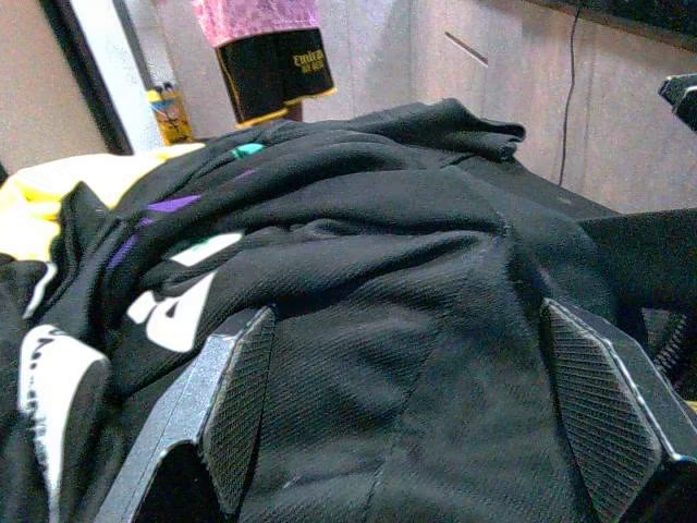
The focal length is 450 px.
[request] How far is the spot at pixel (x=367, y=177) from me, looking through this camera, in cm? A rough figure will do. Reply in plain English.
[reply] Roughly 13 cm from the viewpoint.
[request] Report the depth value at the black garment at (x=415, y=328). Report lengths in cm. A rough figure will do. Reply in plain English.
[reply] The black garment at (x=415, y=328) sits about 10 cm away.
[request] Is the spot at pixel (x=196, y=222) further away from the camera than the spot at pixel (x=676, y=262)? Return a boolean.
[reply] True
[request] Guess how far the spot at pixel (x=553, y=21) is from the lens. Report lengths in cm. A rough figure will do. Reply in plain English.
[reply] The camera is 85 cm from the spot at pixel (x=553, y=21).
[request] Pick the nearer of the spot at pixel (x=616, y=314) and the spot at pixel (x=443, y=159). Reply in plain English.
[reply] Should be the spot at pixel (x=616, y=314).
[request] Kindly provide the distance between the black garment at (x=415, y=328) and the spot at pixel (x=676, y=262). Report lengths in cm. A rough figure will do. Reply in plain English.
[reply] approx 7 cm
